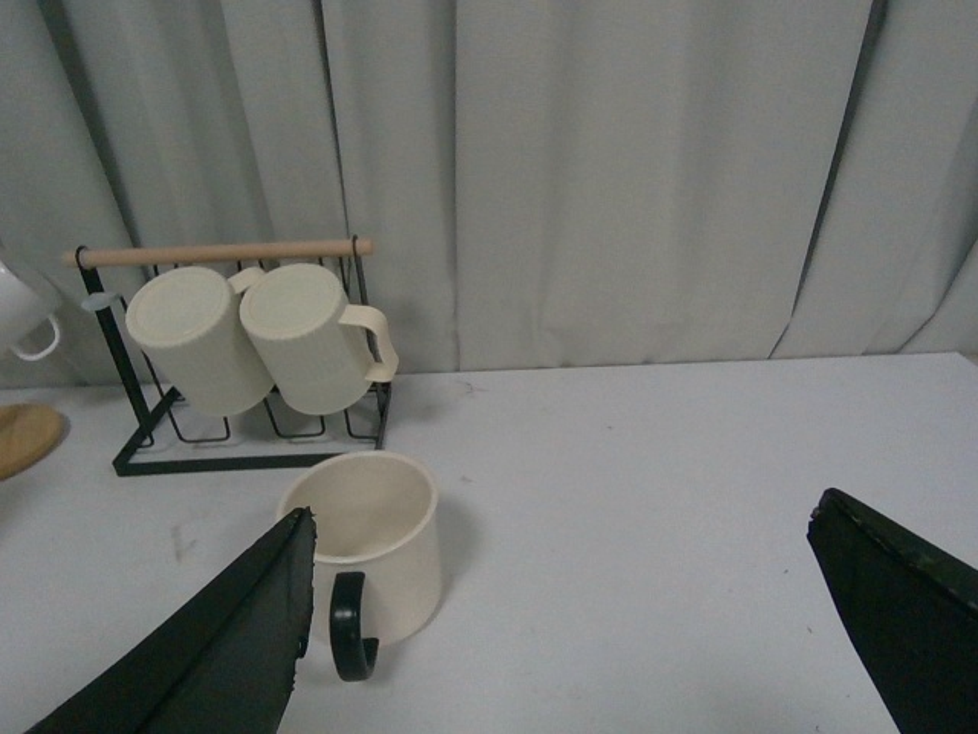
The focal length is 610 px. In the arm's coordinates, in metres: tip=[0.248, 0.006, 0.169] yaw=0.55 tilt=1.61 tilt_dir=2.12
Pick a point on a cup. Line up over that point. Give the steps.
Cup: pixel (372, 500)
Going straight down, the gripper lands: below the image
Offset right in the image ~ -0.094 m
Offset up in the image ~ 0.248 m
Image right, in the arm's axes = (cos(yaw), sin(yaw)) = (cos(0.55), sin(0.55)) = (0.853, 0.523)
Image up, in the arm's axes = (-sin(yaw), cos(yaw)) = (-0.523, 0.853)
Move = offset right * image right + offset up * image up = -0.094 * (0.853, 0.523) + 0.248 * (-0.523, 0.853) = (-0.210, 0.162) m
New position = tip + move = (0.248, 0.006) + (-0.210, 0.162) = (0.038, 0.168) m
Distance to move = sqrt((-0.210)**2 + 0.162**2) = 0.265 m
Lined up before the move (within 0.02 m)? 0.265 >= 0.02, so no
